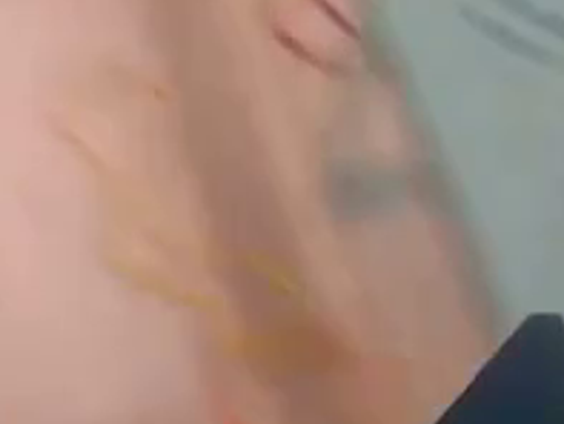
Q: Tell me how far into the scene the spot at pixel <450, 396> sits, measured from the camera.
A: Around 34.9 centimetres.
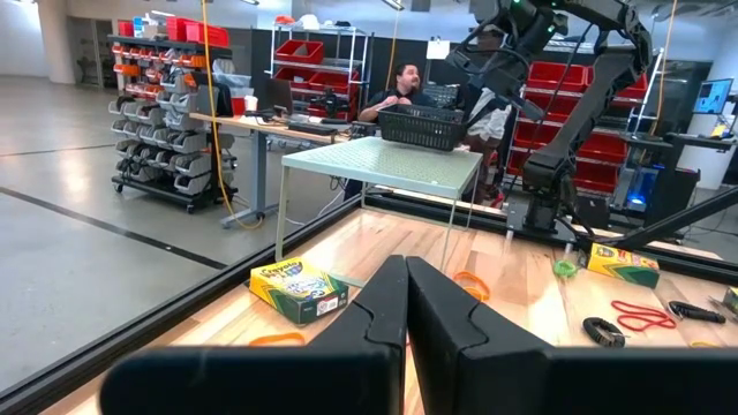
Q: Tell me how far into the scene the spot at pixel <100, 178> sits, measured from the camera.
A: Around 336.7 centimetres.
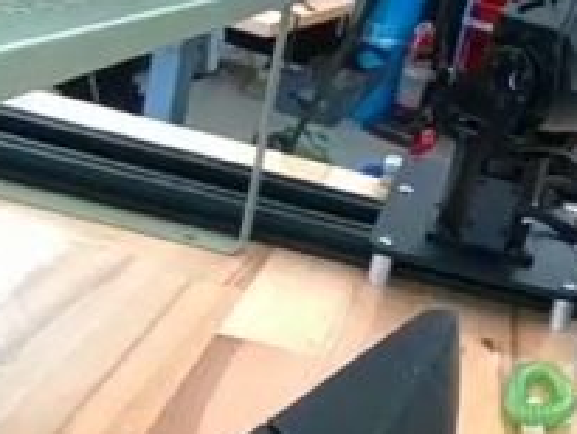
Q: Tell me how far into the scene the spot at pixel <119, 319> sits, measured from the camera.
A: Around 43.7 centimetres.
